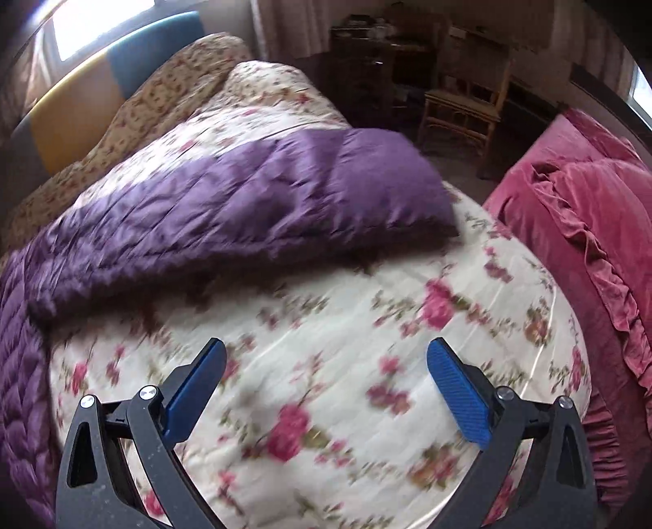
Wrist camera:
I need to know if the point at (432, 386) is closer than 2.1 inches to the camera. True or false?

False

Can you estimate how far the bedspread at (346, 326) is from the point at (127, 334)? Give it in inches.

5.9 inches

